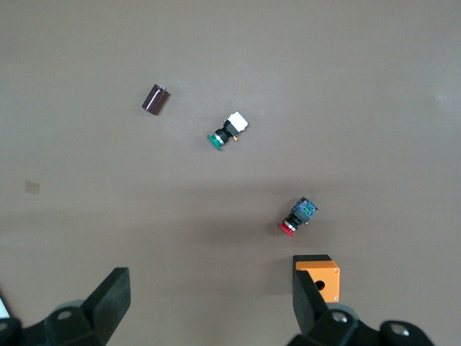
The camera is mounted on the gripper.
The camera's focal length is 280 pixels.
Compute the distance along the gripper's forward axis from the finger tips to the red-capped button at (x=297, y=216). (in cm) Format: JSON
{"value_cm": 37.7}
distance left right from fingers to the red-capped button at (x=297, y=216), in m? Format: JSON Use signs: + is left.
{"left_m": -0.142}
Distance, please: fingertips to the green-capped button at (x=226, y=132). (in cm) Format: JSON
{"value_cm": 39.5}
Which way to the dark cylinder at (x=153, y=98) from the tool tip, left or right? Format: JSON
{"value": "left"}
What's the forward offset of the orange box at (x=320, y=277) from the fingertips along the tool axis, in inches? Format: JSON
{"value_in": 13.7}
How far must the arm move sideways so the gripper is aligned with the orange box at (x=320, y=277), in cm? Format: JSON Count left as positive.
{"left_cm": -18.2}
